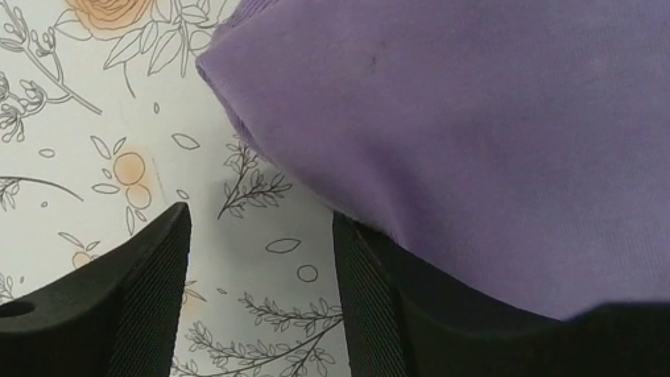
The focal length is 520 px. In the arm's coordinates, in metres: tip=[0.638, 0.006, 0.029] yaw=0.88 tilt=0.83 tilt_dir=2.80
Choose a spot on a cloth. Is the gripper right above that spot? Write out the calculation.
Cloth: pixel (474, 90)
Spot straight below the gripper: (273, 206)
Gap right in the picture: about 0.056 m
Gap up in the picture: about 0.036 m
Picture right, in the arm's axes = (cos(yaw), sin(yaw)) = (cos(0.88), sin(0.88)) = (0.637, 0.771)
Picture up, in the arm's axes = (-sin(yaw), cos(yaw)) = (-0.771, 0.637)
Move = gap right * picture right + gap up * picture up = 0.056 * (0.637, 0.771) + 0.036 * (-0.771, 0.637) = (0.008, 0.066) m
New position = tip + move = (0.638, 0.006) + (0.008, 0.066) = (0.646, 0.072) m
Length of the move = sqrt(0.008^2 + 0.066^2) = 0.066 m
Lined up (within 0.02 m)? 0.066 >= 0.02, so no
